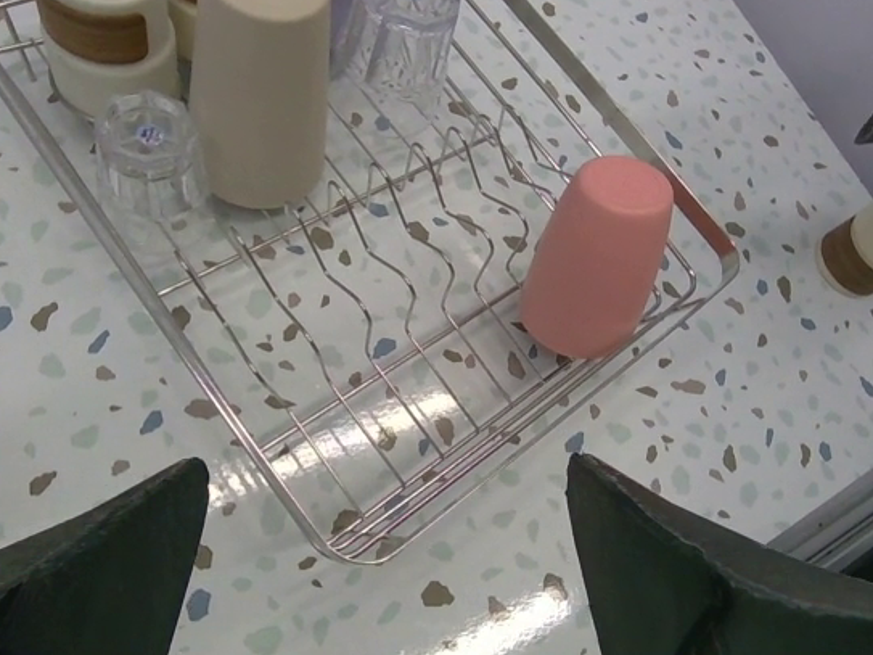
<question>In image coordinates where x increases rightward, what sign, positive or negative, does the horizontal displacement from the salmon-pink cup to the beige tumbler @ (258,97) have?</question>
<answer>Negative.</answer>
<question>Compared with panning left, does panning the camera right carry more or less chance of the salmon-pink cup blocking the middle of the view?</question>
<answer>More.</answer>
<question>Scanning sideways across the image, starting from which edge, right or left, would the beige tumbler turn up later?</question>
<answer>Right.</answer>
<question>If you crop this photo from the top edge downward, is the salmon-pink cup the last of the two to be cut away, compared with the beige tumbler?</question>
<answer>Yes.</answer>
